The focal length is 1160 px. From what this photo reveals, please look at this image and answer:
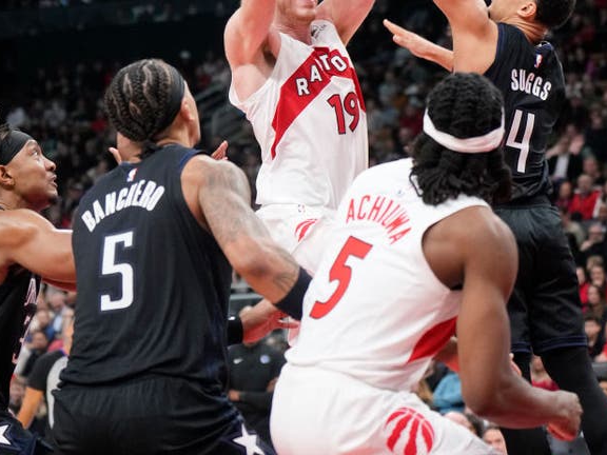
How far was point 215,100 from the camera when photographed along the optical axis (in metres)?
26.7

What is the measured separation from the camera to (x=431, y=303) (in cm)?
397

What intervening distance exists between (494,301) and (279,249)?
809 millimetres

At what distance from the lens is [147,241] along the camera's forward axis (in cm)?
415

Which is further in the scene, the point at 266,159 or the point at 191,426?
the point at 266,159

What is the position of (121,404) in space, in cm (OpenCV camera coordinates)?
(-64, 62, 405)

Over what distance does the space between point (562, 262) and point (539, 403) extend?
1.68 metres

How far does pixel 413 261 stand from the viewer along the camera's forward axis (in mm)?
3950

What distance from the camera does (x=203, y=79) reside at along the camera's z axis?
2817 centimetres

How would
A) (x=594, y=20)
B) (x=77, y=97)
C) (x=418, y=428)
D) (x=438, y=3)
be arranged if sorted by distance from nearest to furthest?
1. (x=418, y=428)
2. (x=438, y=3)
3. (x=594, y=20)
4. (x=77, y=97)

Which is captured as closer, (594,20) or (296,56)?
(296,56)

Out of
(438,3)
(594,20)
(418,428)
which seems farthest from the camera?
(594,20)

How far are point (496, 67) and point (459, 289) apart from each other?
1793mm

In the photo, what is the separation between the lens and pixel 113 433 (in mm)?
4058

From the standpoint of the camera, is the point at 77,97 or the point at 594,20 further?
the point at 77,97

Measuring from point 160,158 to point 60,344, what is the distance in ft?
34.6

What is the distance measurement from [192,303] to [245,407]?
726 centimetres

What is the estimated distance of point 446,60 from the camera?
5868 millimetres

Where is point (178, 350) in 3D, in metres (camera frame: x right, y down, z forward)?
(-0.44, 0.43, 4.08)

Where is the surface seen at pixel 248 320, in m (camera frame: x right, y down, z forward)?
(-0.24, 0.40, 4.99)

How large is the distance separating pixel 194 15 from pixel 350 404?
2714cm

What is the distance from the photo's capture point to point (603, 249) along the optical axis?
50.0ft

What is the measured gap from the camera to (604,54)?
20832mm
